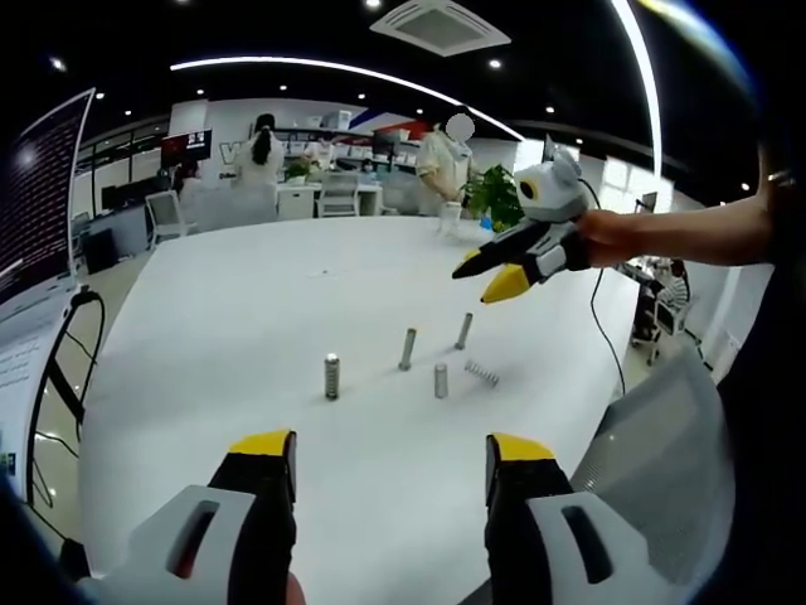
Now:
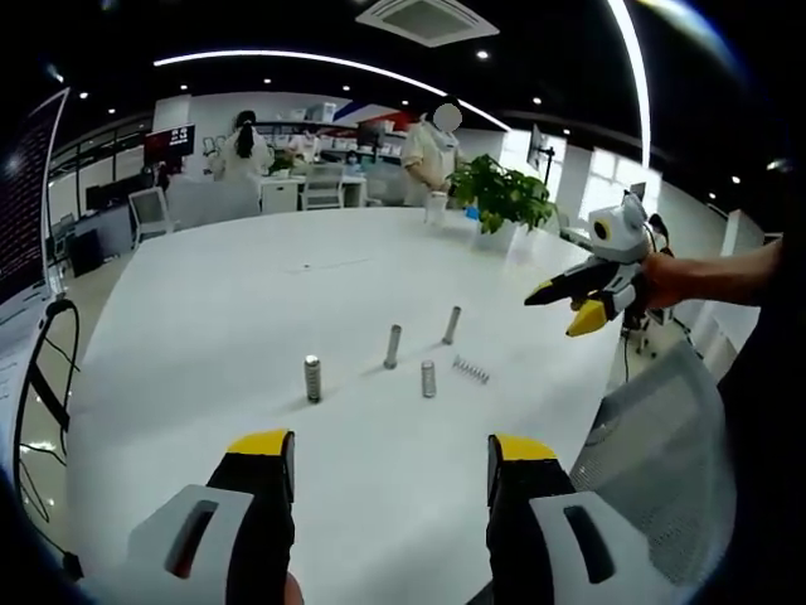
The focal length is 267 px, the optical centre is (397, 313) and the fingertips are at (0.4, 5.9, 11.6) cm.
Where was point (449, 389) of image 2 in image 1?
[460, 391]
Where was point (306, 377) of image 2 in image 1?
[325, 374]
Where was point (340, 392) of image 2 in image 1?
[356, 391]
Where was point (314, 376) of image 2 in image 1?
[333, 373]
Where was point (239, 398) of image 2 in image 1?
[257, 394]
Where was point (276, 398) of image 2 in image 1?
[293, 395]
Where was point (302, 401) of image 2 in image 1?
[320, 398]
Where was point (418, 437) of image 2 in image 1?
[429, 436]
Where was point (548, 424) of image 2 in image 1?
[553, 426]
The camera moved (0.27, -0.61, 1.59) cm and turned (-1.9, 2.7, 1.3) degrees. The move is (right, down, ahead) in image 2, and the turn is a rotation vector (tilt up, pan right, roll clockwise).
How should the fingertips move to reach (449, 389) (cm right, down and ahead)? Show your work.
Same point in image 1: (460, 391)
Lens distortion: too large to triangulate
Depth by eye ≈ 30.9 cm
Right of the camera ≈ 6.3 cm
Down from the camera ≈ 9.1 cm
Offset = (right, down, depth) − fingertips = (6.3, 9.1, 30.9) − (0.4, 5.9, 11.6) = (5.9, 3.2, 19.3) cm
Would the fingertips close on that exact spot? no
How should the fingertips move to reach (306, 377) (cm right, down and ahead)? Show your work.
Same point in image 1: (325, 374)
Lens distortion: small
With the camera's turn undone = (325, 374) rotated by (1.9, -2.7, -1.3) degrees = (313, 367)
Shift in y = 367 − 377 = -10 px
Pixels from centre = 367 − 313 = 54 px
Depth = (focal length × move down − pixels from centre × move ahead) ÷ shift = (267 × (-0.61) − 54 × 1.59) ÷ (-10) = (-162.87 − 85.86) ÷ (-10) = -248.73 ÷ (-10) = 24.9 cm
Right of the camera ≈ -9.0 cm
Down from the camera ≈ 6.3 cm
Offset = (right, down, depth) − fingertips = (-9.0, 6.3, 24.9) − (0.4, 5.9, 11.6) = (-9.4, 0.4, 13.3) cm
Would the fingertips close on that exact spot? no
